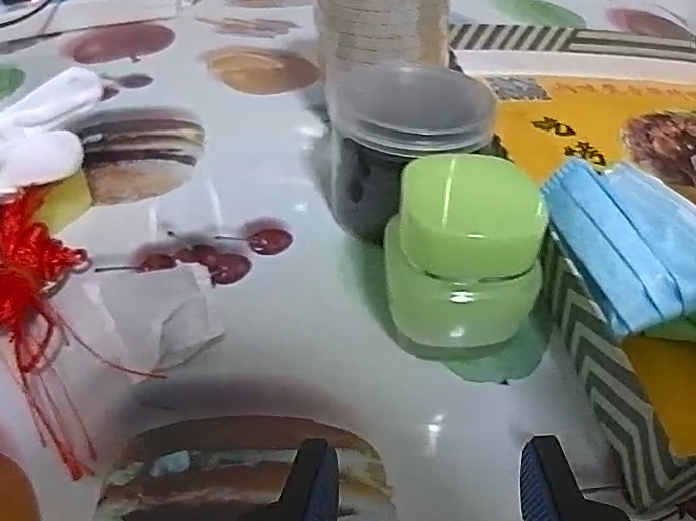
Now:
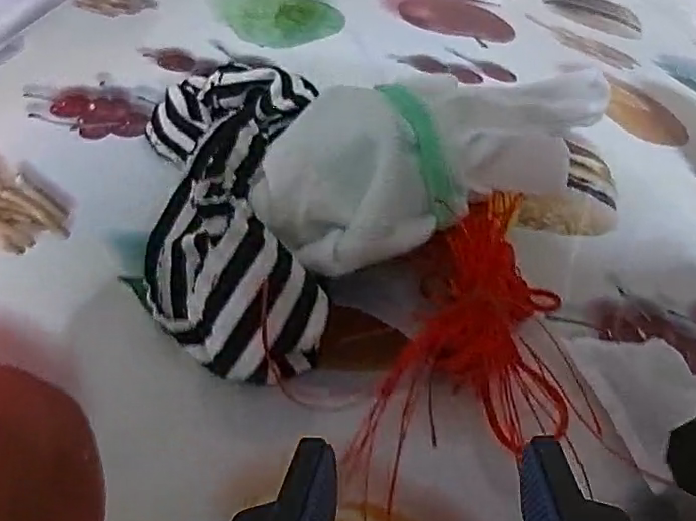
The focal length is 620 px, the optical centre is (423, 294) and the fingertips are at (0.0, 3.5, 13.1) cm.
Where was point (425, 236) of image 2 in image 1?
out of view
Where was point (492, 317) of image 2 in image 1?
[18, 282]
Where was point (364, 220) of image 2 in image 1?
out of view
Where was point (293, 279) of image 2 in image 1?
out of view
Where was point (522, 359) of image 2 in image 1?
[42, 307]
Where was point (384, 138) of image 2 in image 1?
out of view
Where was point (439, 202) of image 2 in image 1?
out of view
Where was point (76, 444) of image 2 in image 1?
out of view
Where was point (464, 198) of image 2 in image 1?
out of view
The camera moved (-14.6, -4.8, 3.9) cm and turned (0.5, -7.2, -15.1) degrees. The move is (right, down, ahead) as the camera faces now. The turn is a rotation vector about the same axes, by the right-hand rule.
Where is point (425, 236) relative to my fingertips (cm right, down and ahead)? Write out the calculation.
Match in image 1: out of view, so can't triangulate
Depth ≈ 18.4 cm
Right of the camera = (x - centre x) × depth / focal length = (425 - 423) × 18.4 / 620 = 0.1 cm
Down from the camera = (y - centre y) × depth / focal length = (236 - 294) × 18.4 / 620 = -1.7 cm
Offset = (right, down, depth) - fingertips = (0.1, -1.7, 18.4) - (0.0, 3.5, 13.1) = (0.1, -5.2, 5.3) cm
Between the fingers? no
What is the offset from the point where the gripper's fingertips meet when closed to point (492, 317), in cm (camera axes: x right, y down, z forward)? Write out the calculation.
Match in image 1: (18, 282)
Lens distortion: too large to triangulate
Depth ≈ 18.1 cm
Right of the camera = (x - centre x) × depth / focal length = (492 - 423) × 18.1 / 620 = 2.0 cm
Down from the camera = (y - centre y) × depth / focal length = (317 - 294) × 18.1 / 620 = 0.7 cm
Offset = (right, down, depth) - fingertips = (2.0, 0.7, 18.1) - (0.0, 3.5, 13.1) = (2.0, -2.8, 5.0) cm
Between the fingers? no
